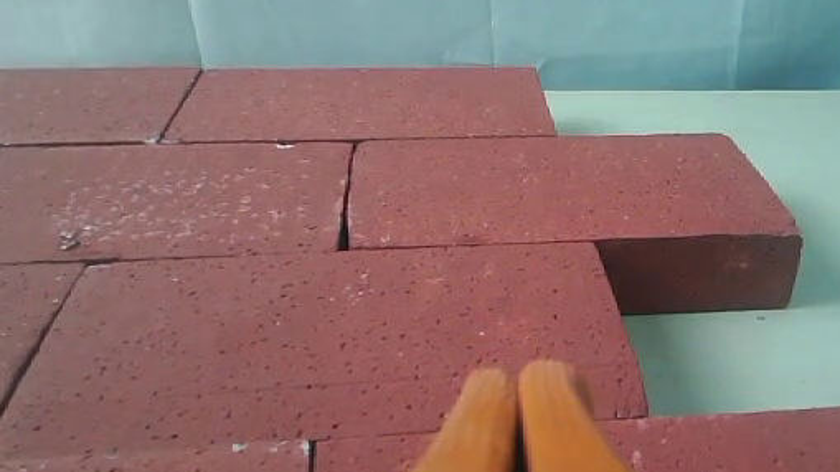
gripper axis vs the paved red bricks: inside 5 cm? Answer in JSON. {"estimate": false}
gripper pushed 30 cm where it points... still short of the paved red bricks? Answer in JSON. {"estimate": false}
